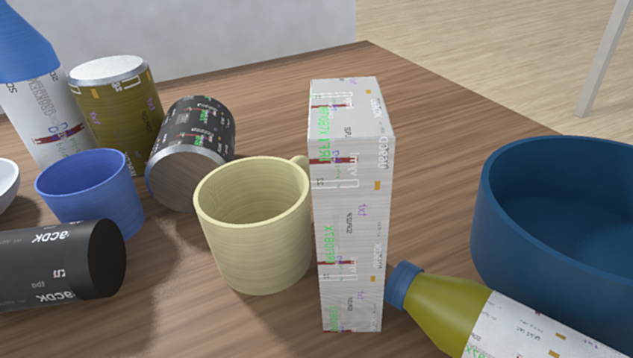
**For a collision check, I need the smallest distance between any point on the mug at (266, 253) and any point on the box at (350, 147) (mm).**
6

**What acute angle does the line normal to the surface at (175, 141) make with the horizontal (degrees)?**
85

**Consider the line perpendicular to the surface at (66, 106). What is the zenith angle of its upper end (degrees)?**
90

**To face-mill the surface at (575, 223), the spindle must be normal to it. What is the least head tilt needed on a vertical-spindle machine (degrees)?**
0

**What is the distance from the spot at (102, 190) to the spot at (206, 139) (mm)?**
89

